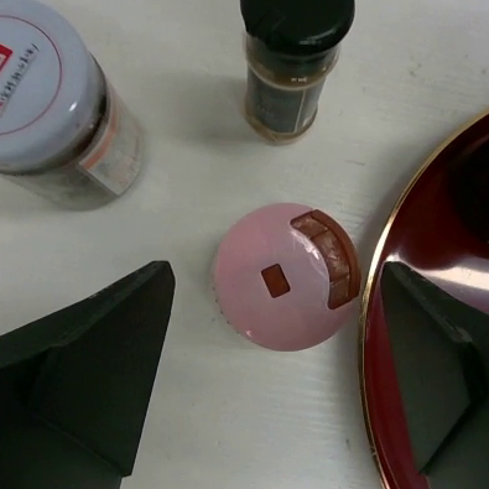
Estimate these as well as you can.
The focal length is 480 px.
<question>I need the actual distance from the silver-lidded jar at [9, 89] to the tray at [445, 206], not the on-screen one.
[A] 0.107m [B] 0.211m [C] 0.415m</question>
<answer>B</answer>
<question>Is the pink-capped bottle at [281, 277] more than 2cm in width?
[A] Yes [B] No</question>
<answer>A</answer>
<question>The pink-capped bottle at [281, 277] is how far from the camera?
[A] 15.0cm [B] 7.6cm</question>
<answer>A</answer>
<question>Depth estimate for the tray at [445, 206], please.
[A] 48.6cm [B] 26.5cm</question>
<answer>B</answer>
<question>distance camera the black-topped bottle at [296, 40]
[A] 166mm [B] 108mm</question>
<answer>A</answer>
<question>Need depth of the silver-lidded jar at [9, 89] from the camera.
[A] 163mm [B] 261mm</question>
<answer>A</answer>
